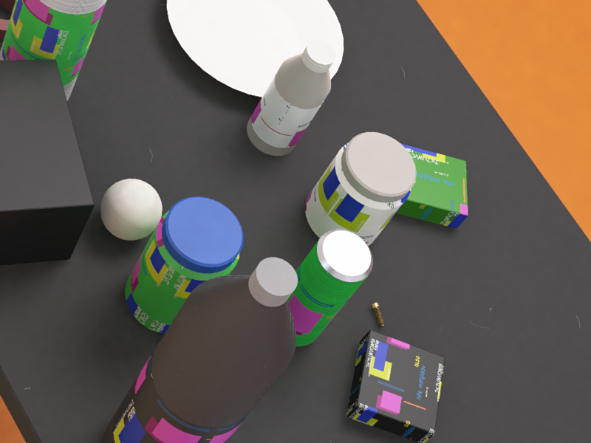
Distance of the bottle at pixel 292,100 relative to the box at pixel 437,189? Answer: 0.20 meters
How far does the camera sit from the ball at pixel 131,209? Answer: 1.23 meters
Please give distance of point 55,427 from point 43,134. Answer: 0.25 meters
